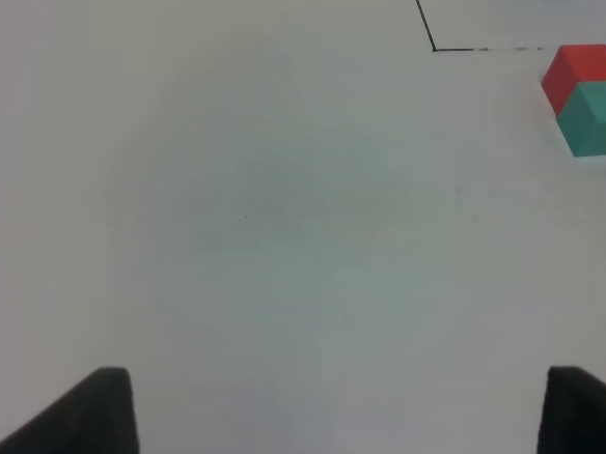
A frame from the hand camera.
<question>What's the depth to the red block at (581, 67)? Tell me briefly.</question>
<answer>About 482 mm.</answer>
<question>Robot, how far forward along the gripper's axis is the teal-green block at (604, 116) from your fingertips? Tell me briefly.</question>
<answer>Estimated 351 mm.</answer>
<question>Estimate the sideways and vertical offset of the red block at (581, 67) from the gripper's line of sight. Tell me briefly.</question>
<answer>192 mm to the right and 4 mm up, roughly.</answer>
